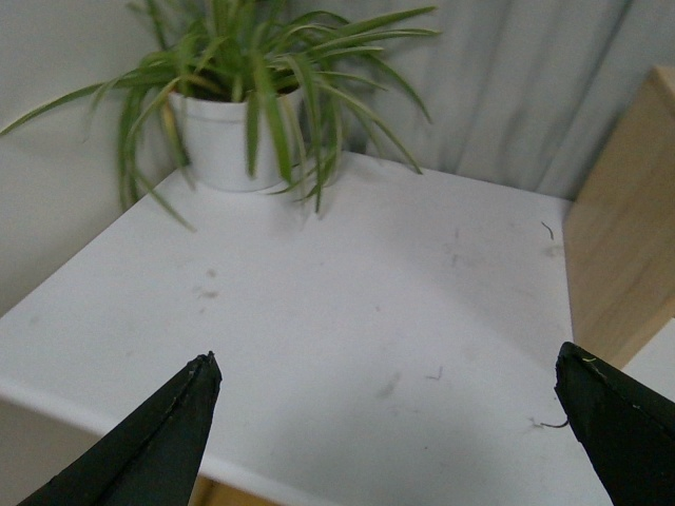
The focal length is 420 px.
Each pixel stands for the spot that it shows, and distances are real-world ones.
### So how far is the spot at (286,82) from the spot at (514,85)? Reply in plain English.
Looks like 27.4 centimetres.

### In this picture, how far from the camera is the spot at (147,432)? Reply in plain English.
It's 7.2 centimetres away.

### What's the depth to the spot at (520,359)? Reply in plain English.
It's roughly 38.5 centimetres from the lens.

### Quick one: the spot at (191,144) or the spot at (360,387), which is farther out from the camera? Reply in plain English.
The spot at (191,144), by depth.

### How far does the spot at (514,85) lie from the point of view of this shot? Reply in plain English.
I'd estimate 50.7 centimetres.

